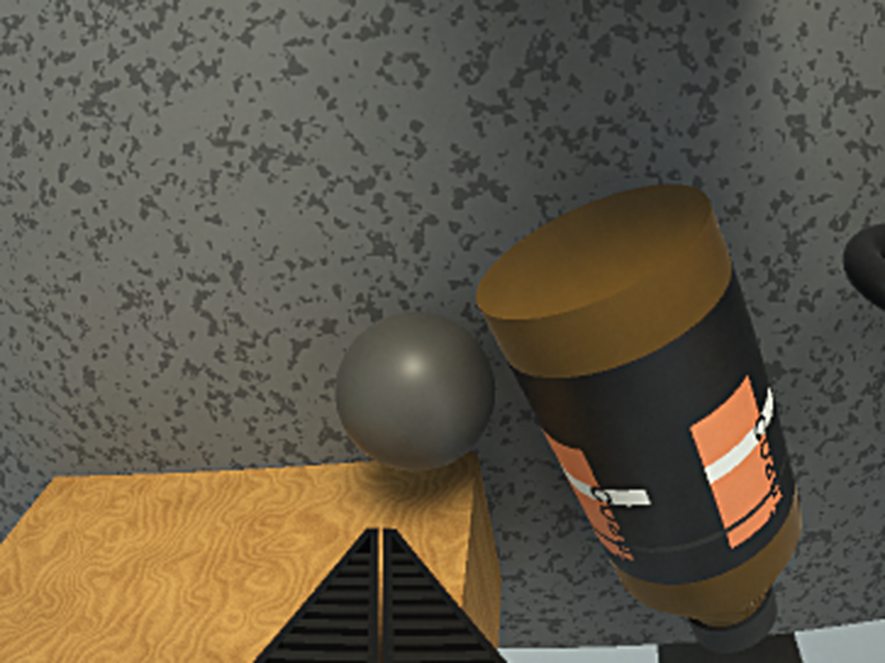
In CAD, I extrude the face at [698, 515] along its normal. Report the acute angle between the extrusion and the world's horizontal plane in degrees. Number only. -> 88
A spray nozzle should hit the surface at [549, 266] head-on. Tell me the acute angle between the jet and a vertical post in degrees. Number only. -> 90
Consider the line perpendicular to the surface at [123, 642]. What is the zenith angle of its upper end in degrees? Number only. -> 90
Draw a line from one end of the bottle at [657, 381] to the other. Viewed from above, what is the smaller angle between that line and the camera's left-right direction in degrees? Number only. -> 63
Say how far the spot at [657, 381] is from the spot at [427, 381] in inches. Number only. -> 2.2
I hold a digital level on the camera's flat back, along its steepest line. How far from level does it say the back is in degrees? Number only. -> 28
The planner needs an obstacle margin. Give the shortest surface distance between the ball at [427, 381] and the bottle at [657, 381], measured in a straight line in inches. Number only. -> 0.3
